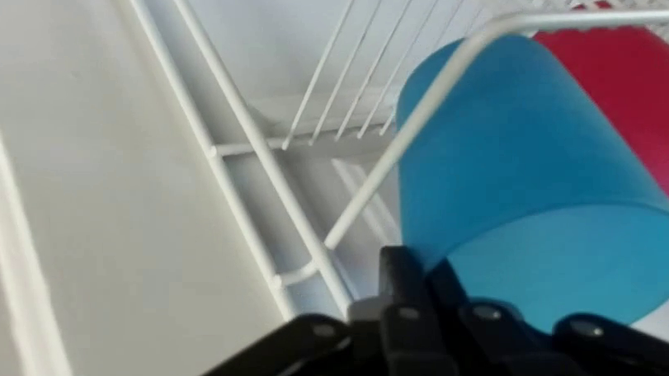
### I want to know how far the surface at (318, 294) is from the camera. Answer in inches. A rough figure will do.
9 in

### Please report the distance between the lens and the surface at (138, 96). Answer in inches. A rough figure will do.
10 in

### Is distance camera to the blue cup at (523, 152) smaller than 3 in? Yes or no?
no

